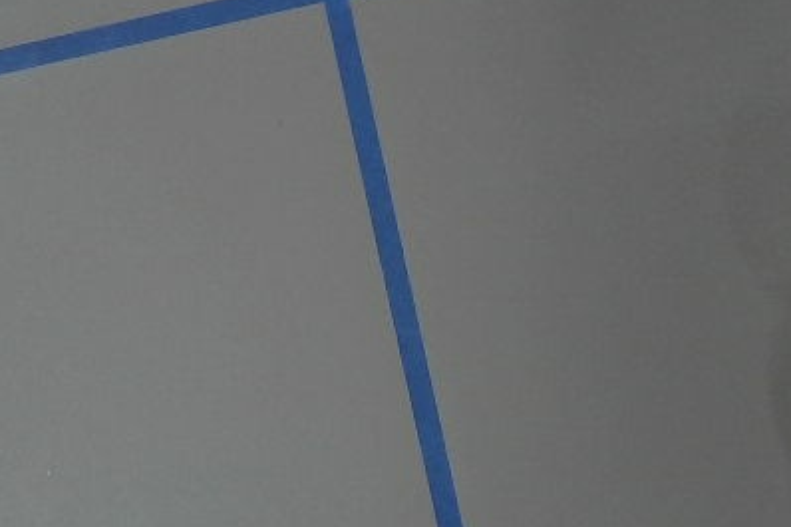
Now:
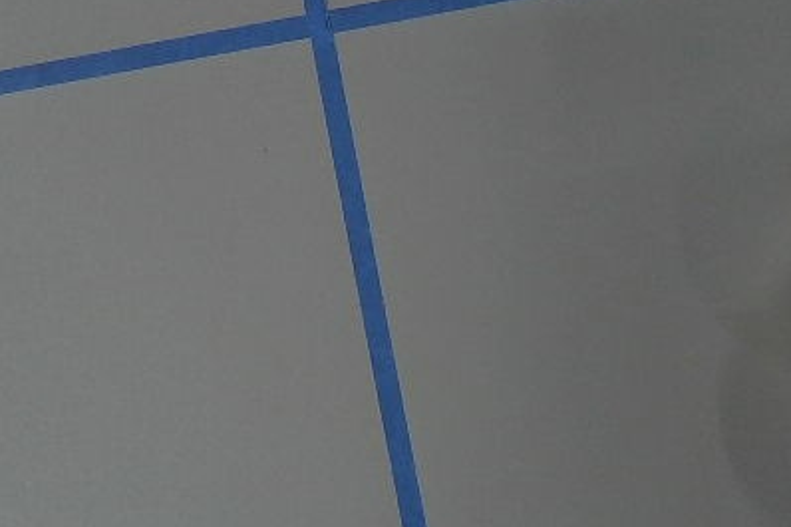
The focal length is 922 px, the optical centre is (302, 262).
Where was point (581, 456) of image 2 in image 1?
[621, 436]
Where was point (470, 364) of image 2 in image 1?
[501, 343]
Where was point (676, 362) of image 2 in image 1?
[722, 336]
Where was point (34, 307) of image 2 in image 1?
[47, 295]
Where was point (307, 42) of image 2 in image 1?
[320, 7]
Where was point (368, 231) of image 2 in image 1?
[391, 206]
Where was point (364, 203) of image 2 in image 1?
[386, 177]
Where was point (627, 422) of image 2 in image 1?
[669, 399]
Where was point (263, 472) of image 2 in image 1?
[287, 459]
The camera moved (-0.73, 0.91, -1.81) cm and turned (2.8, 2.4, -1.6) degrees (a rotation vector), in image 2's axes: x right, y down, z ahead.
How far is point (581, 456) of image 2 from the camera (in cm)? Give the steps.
Same point in image 1: (621, 436)
Lens distortion: small
With the camera's turn undone = (621, 436) rotated by (-2.8, -2.4, 1.6) degrees = (576, 489)
Parallax in y = 489 - 456 = 33 px
Pixels from centre = 489 - 262 = 227 px
Depth = (focal length · move down - pixels from centre · move ahead) / parallax = (922 · 0.91 - 227 · (-1.81)) / 33 = (839.02 - (-410.87)) / 33 = 1249.89 / 33 = 37.9 cm
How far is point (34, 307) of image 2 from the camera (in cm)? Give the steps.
Same point in image 1: (47, 295)
Lens distortion: small
With the camera's turn undone = (47, 295) rotated by (-2.8, -2.4, 1.6) degrees = (3, 333)
Parallax in x = 3 - 34 = -31 px
Pixels from centre = 3 - 302 = -299 px
Depth = (focal length · move right - pixels from centre · move ahead) / parallax = (922 · (-0.73) - (-299) · (-1.81)) / (-31) = (-673.06 - 541.19) / (-31) = -1214.25 / (-31) = 39.2 cm
